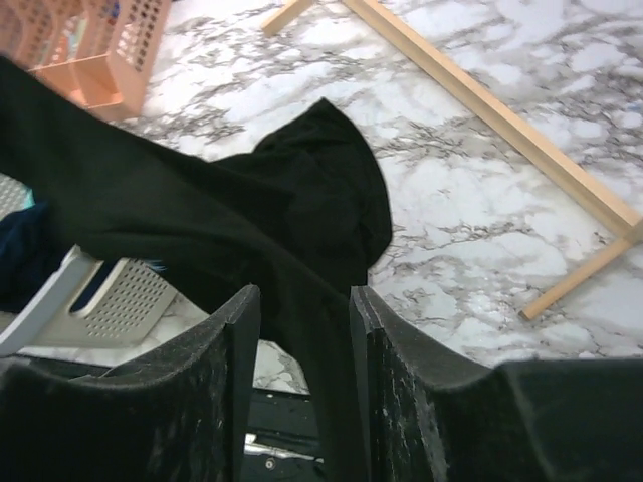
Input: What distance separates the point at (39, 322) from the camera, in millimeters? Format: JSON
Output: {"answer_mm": 391}
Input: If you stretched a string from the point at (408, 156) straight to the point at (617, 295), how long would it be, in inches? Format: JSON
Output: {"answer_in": 11.1}
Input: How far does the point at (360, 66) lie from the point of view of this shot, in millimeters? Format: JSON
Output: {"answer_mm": 594}
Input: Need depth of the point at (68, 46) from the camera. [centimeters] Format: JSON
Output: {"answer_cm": 75.4}
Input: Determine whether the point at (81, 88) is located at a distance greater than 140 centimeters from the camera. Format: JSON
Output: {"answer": false}
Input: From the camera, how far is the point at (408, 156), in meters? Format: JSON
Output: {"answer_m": 0.523}
